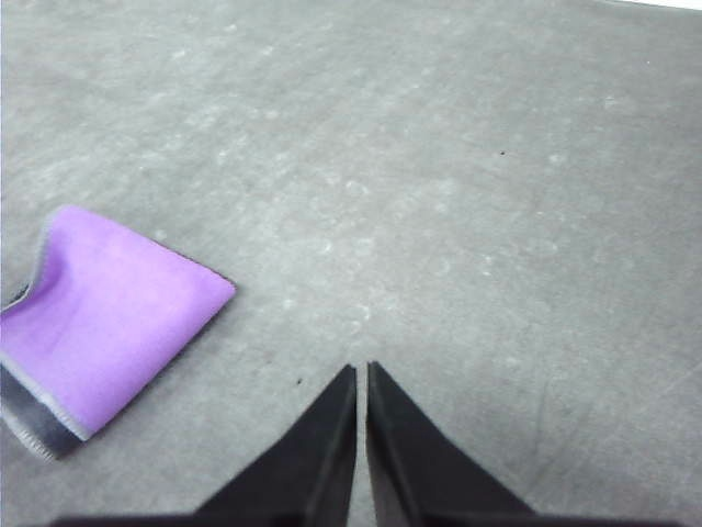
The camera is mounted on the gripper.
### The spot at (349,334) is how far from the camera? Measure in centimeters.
roughly 30 centimeters

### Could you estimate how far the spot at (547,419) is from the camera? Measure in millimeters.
roughly 257 millimeters

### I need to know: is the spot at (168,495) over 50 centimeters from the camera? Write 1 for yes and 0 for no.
0

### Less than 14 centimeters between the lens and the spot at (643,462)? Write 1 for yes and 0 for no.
0

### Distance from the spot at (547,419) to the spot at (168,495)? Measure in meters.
roughly 0.20 meters

